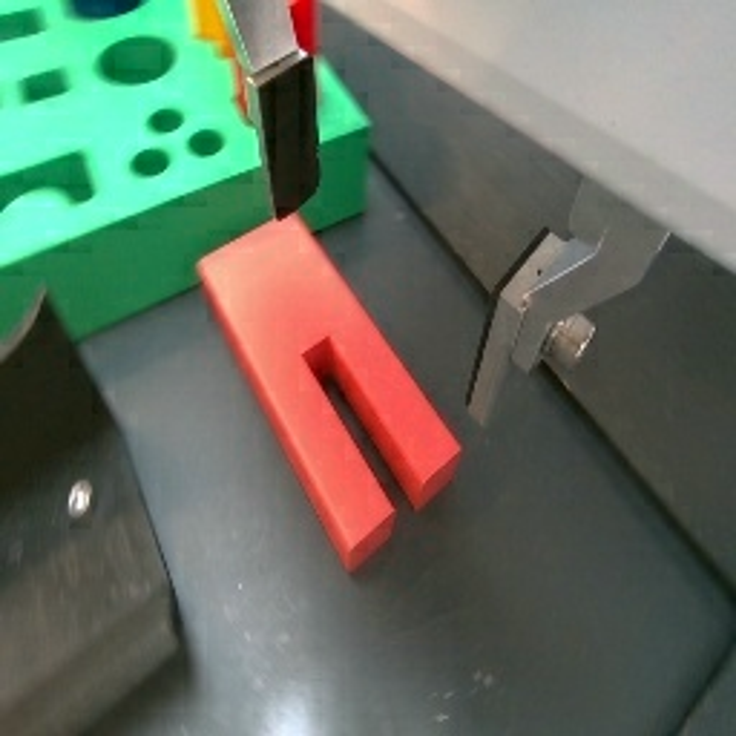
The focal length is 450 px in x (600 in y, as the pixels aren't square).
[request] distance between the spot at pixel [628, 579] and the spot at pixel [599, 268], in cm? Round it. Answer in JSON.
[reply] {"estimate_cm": 16}
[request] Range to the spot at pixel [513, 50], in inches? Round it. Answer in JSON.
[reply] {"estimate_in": 3}
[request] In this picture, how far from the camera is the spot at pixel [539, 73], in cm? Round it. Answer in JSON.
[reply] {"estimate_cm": 7}
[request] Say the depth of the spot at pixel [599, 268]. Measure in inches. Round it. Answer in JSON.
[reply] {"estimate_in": 4}
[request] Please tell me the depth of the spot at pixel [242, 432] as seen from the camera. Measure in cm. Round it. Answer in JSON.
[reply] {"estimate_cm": 23}
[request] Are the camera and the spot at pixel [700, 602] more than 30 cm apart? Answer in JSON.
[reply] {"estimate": false}
